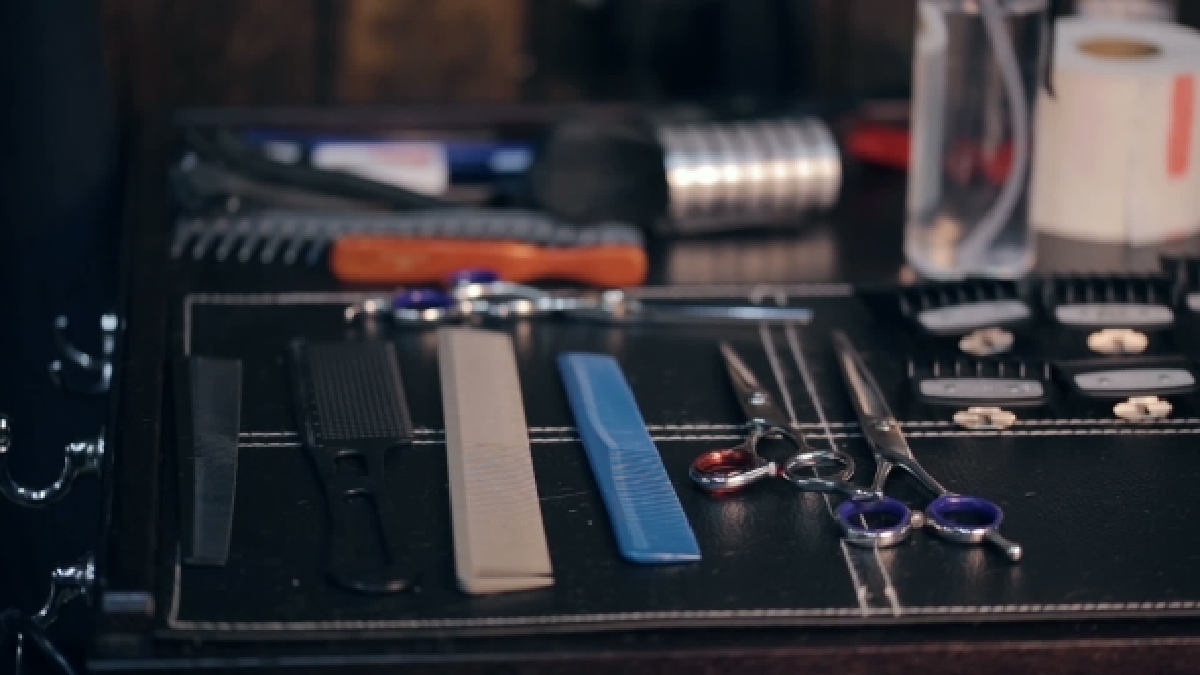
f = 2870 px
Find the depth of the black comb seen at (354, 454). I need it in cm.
113.6 cm
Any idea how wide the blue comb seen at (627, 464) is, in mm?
26 mm
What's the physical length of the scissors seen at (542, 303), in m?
0.209 m
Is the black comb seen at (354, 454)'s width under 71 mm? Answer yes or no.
Yes
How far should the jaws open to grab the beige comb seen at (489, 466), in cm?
3.2 cm
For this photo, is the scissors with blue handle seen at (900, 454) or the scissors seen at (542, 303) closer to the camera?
The scissors with blue handle
